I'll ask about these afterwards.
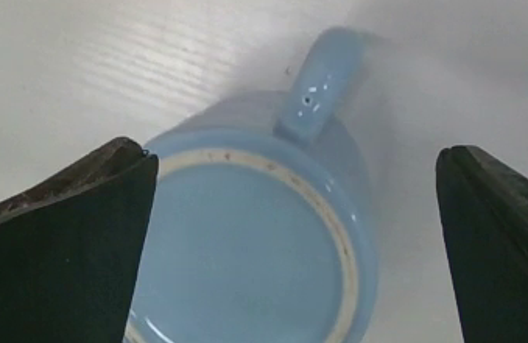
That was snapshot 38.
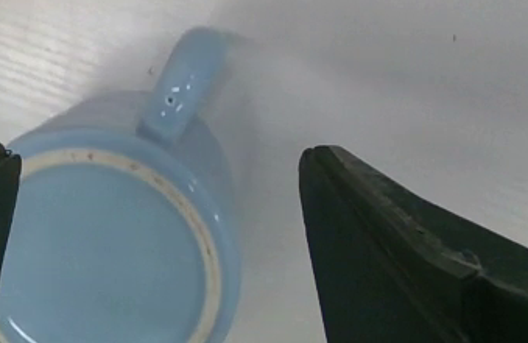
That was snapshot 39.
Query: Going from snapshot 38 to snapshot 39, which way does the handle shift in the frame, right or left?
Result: left
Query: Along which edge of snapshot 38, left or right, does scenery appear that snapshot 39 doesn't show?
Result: left
